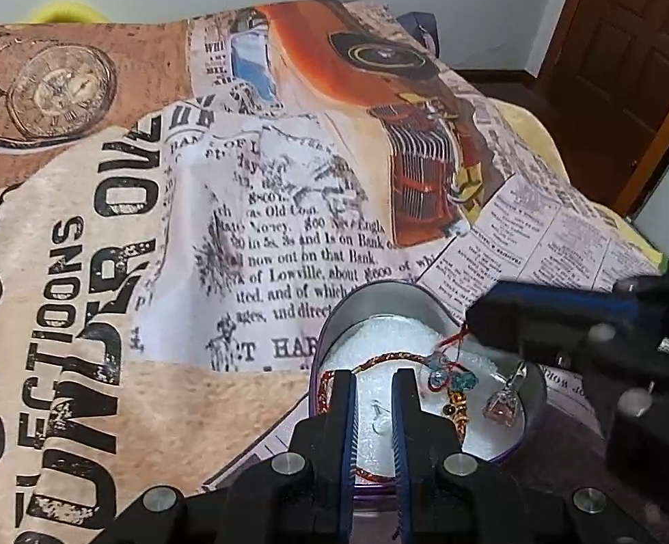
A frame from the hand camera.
### What depth does the camera see pixel (411, 212) at in centimetres?
27.4

### Distance between pixel (630, 216) and pixel (381, 447) please
Give it in centimetres.
132.3

### Report the depth value at pixel (436, 96). Give it in centimetres.
45.9

### Looking at this photo, what's the depth of pixel (381, 447) in centimetres?
15.2

### Which one's nearer, pixel (483, 123) or pixel (630, 216)?
pixel (483, 123)

### which one is more distant pixel (307, 14) or pixel (417, 131)
pixel (307, 14)

